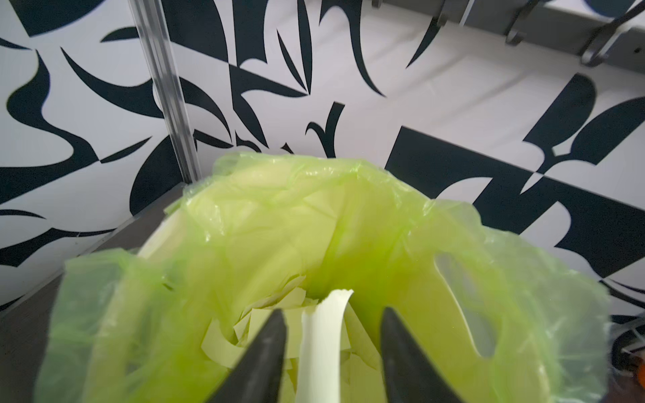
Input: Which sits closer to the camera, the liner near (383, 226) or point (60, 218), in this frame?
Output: The liner near (383, 226).
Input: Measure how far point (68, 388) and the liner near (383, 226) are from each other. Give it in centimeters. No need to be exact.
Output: 23 cm.
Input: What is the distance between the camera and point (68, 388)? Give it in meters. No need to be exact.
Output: 0.09 m.
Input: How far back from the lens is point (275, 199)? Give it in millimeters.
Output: 227 mm.
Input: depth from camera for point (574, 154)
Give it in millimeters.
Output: 316 mm.
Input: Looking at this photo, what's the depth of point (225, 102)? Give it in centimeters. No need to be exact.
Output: 46 cm.
